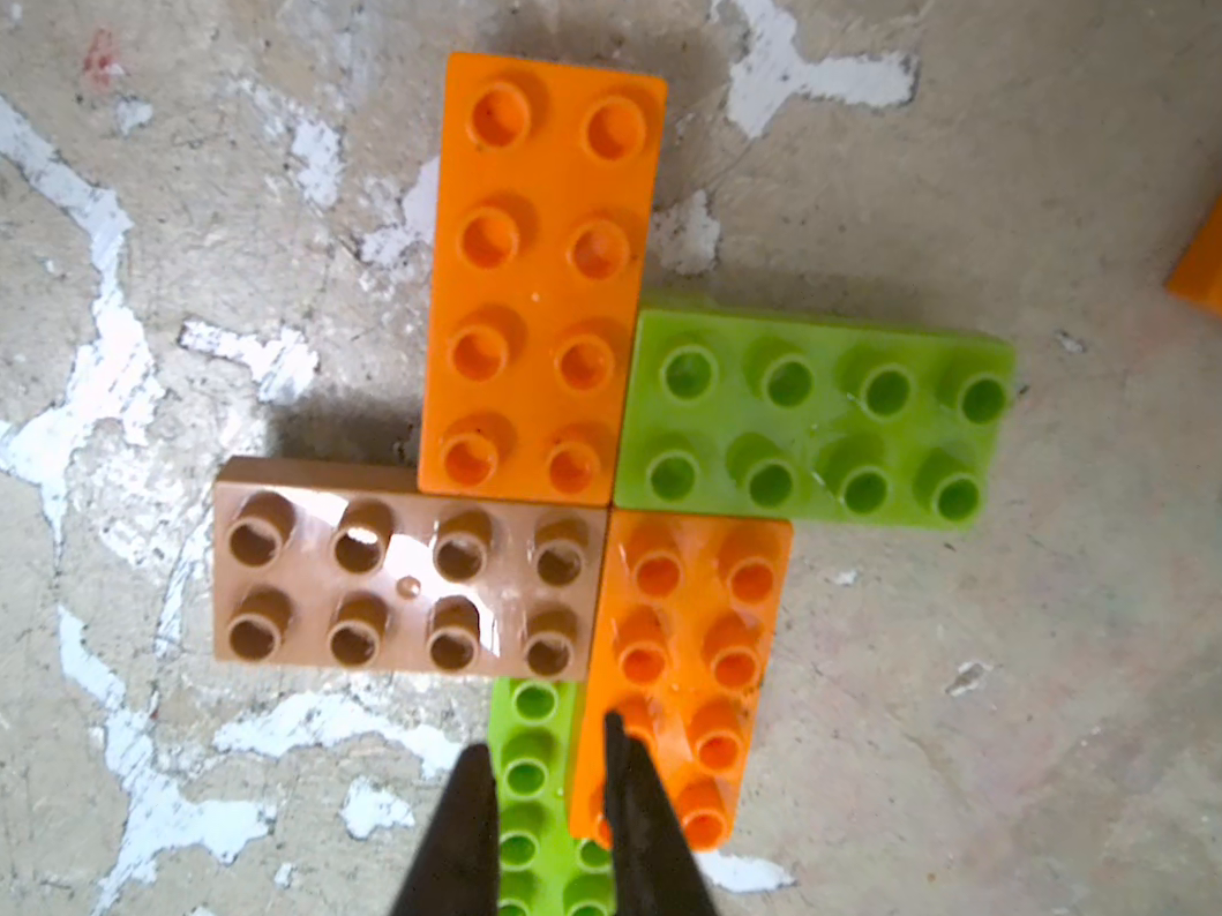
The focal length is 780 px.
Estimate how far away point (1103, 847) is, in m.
0.184
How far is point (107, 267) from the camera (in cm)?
13.1
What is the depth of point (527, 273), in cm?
11.7
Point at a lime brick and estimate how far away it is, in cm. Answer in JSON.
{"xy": [786, 415], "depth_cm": 12.6}
